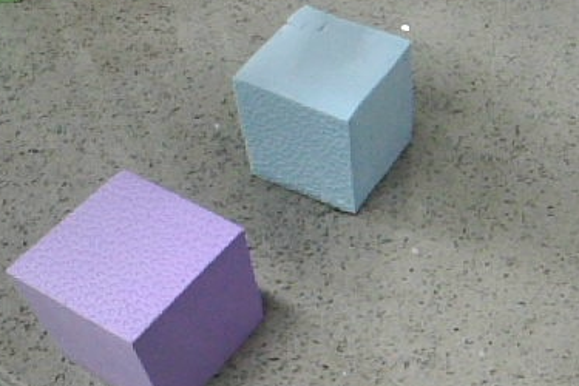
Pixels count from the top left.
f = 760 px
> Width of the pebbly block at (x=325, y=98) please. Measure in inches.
I'd say 3.6 in.
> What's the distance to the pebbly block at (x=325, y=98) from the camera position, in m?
0.327 m.
